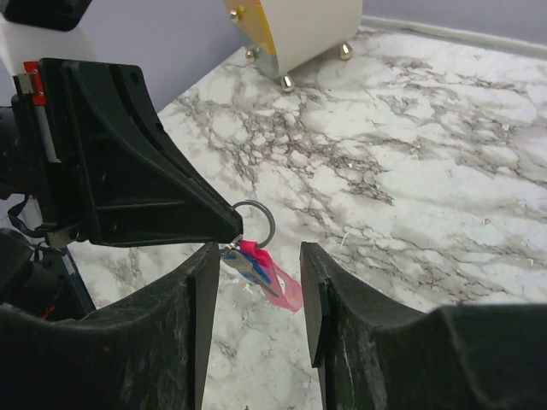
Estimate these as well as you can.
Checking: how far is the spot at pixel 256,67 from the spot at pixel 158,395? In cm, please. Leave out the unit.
73.1

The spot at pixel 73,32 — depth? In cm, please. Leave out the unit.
18.9

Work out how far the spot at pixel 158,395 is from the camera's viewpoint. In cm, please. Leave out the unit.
6.8

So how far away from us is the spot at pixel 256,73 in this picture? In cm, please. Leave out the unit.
70.4

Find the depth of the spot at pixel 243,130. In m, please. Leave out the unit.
0.607

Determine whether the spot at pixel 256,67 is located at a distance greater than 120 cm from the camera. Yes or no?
No.

